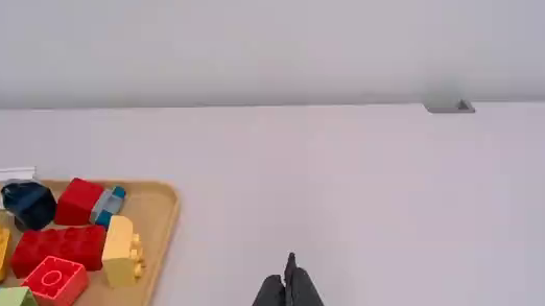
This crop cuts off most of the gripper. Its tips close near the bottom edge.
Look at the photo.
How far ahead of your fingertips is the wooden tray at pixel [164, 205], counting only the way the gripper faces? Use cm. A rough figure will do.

26 centimetres

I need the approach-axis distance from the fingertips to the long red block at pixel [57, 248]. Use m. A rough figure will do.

0.18 metres

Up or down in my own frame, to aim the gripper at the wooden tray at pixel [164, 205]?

down

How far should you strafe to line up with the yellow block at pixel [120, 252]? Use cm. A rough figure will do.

left: 12 centimetres

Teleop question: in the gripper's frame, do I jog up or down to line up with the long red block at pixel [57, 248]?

down

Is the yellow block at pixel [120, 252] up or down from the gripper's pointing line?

down

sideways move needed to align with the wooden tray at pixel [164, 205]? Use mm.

left: 115 millimetres

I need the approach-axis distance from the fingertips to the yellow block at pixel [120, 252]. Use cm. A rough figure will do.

16 centimetres

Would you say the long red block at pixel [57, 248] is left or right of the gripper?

left

